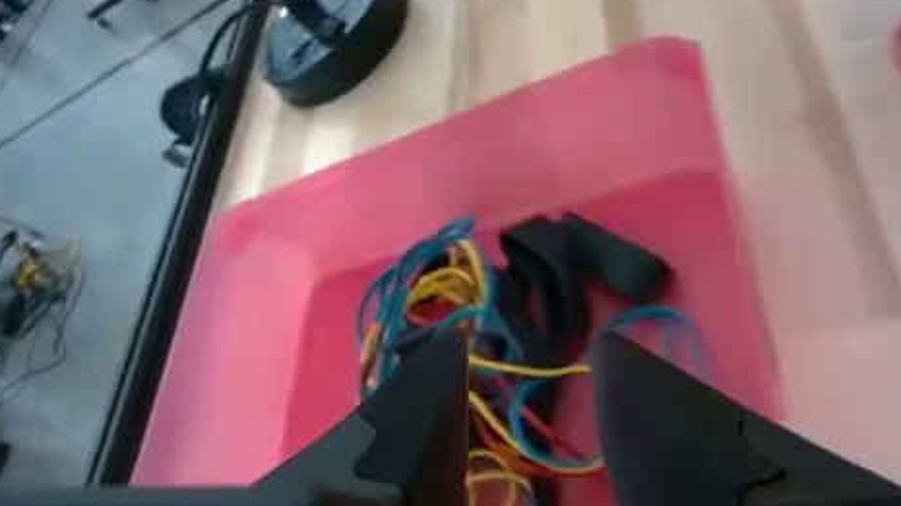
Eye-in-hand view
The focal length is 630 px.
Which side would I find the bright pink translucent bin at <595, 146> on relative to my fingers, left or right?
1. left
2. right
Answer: 2. right
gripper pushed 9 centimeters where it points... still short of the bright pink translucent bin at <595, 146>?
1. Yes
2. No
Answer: 1. Yes
